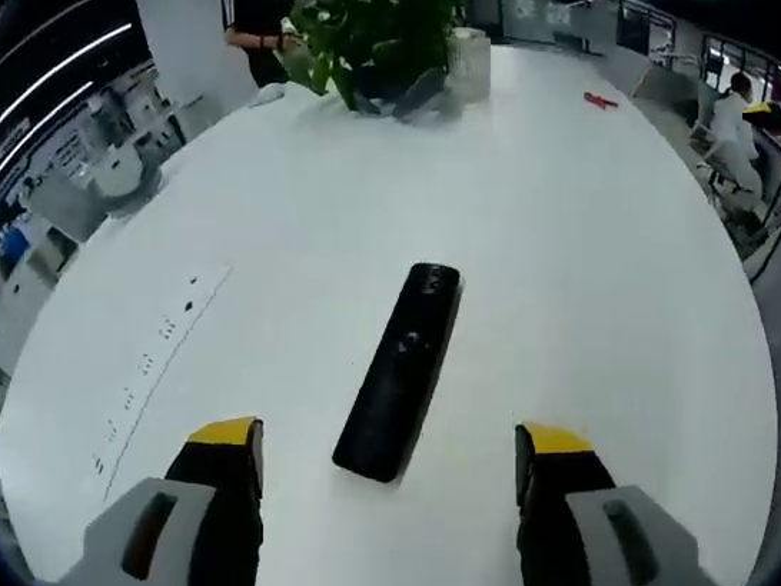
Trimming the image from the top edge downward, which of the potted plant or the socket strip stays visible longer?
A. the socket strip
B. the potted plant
A
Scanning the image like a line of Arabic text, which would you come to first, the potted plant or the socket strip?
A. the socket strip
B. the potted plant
B
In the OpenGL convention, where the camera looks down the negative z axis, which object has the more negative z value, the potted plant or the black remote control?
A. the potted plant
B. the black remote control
A
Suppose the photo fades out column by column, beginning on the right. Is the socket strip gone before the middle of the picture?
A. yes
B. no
B
